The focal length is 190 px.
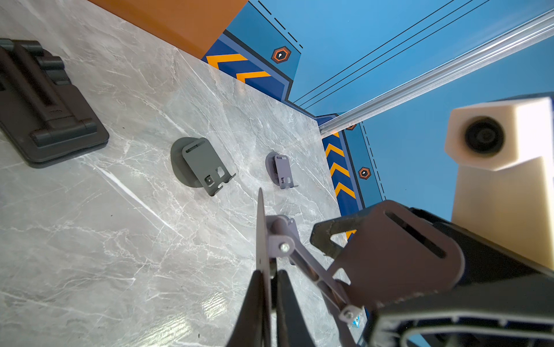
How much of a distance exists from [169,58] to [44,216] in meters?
0.279

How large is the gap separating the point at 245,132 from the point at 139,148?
220 millimetres

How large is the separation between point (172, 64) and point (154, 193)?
0.726ft

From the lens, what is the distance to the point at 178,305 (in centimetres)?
25.0

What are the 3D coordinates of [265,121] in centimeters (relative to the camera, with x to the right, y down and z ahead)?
(-1.4, -12.4, 51.8)

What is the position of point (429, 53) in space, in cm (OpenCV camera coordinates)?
(43.7, -30.0, 53.1)

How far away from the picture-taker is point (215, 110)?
392 millimetres

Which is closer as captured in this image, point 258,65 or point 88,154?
point 88,154

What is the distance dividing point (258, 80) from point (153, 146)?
327mm

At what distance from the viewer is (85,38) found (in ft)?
0.832

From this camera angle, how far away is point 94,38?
26.1 cm

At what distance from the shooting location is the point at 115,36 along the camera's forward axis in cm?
28.3

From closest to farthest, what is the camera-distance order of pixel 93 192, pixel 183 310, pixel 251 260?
pixel 93 192
pixel 183 310
pixel 251 260

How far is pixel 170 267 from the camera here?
0.839 ft

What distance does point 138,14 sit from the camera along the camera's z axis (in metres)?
0.311

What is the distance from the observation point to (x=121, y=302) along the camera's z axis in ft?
0.690

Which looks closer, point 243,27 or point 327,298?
point 327,298
